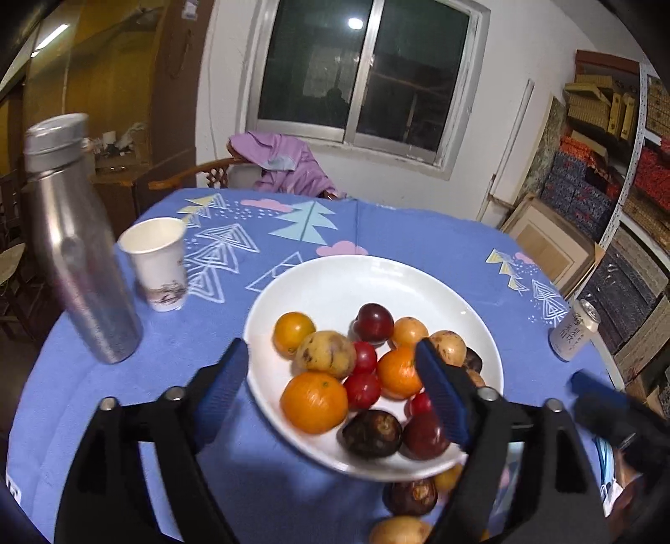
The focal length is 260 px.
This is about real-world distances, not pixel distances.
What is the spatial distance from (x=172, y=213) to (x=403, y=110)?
4.233ft

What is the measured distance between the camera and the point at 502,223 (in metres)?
1.392

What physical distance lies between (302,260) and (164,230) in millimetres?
185

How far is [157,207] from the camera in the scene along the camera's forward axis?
1.300ft

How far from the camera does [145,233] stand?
226 millimetres

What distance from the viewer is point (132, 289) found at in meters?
0.249

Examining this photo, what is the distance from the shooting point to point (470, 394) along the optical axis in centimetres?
6.9

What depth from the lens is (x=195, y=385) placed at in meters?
0.072

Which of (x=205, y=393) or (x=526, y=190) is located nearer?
(x=205, y=393)

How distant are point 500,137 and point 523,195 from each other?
41.7 centimetres

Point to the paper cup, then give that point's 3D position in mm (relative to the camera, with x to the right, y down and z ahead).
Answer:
[156, 264], at (-164, -10, 201)

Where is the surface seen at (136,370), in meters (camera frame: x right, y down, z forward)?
(-0.182, 0.089, 0.178)

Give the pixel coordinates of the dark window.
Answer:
(369, 75)

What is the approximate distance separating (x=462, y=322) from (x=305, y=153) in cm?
89.3

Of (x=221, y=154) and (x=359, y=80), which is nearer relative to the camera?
(x=359, y=80)

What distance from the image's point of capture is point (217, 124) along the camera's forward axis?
1.050 meters

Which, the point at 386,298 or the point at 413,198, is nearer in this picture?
the point at 386,298

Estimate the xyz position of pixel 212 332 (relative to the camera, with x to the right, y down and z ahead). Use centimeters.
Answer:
(-11.9, 5.7, 23.6)

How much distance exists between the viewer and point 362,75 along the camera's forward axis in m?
1.013

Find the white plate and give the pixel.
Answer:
(335,275)
